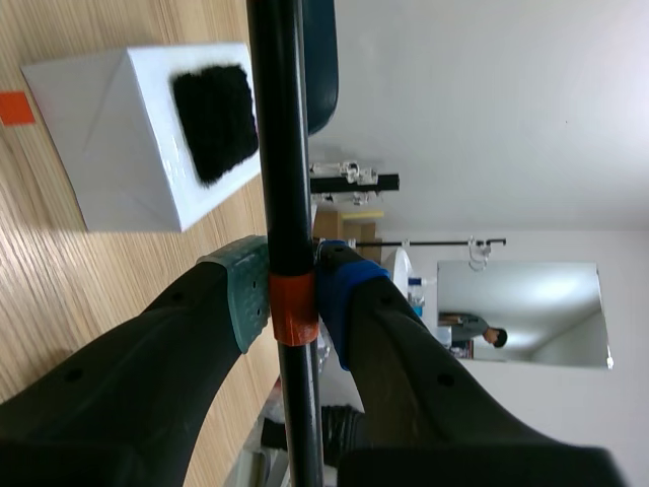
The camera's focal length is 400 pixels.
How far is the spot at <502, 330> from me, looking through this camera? About 2.30 meters.
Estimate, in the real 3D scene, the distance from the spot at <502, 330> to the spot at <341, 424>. Approximately 1.08 meters.
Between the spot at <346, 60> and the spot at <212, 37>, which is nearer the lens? The spot at <212, 37> is the nearer one.
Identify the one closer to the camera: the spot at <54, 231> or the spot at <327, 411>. the spot at <54, 231>
